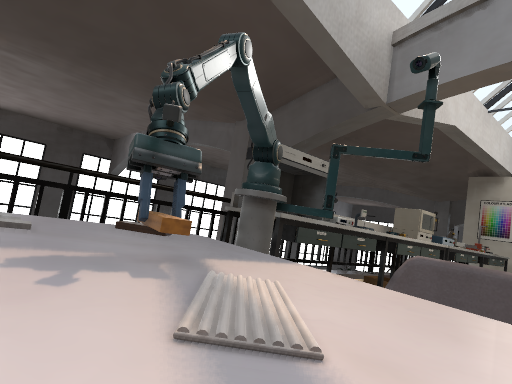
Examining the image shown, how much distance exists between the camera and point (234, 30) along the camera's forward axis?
3.12m

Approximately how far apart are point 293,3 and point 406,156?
2.03 metres

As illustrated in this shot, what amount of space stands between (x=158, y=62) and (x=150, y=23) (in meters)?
0.60

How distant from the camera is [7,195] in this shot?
9.96m

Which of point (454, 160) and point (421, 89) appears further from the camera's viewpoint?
point (454, 160)

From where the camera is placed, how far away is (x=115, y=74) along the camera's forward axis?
13.373 feet

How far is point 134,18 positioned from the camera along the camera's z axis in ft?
9.88

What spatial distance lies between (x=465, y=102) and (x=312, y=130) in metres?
2.55

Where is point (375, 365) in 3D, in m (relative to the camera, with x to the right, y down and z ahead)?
(0.081, 0.118, 0.211)

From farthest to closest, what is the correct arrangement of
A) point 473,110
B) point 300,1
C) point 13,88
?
point 13,88 > point 473,110 > point 300,1

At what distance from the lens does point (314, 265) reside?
1937.5 cm

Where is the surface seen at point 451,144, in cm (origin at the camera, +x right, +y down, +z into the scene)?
(355.8, -86.4, 564.1)

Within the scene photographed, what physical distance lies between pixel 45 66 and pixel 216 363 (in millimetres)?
6427

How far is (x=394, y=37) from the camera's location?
3234mm

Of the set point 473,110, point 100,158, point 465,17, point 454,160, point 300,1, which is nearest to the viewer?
point 300,1

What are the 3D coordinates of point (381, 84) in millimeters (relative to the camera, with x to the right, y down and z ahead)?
(1278, -1095, 3156)

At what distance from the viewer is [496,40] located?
2.55m

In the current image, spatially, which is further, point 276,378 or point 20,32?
point 20,32

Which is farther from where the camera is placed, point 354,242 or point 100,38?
point 100,38

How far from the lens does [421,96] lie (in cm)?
305.4

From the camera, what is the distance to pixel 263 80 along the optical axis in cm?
393.0

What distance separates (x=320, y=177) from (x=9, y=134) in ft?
37.06

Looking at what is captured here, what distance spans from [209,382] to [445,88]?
135.48 inches
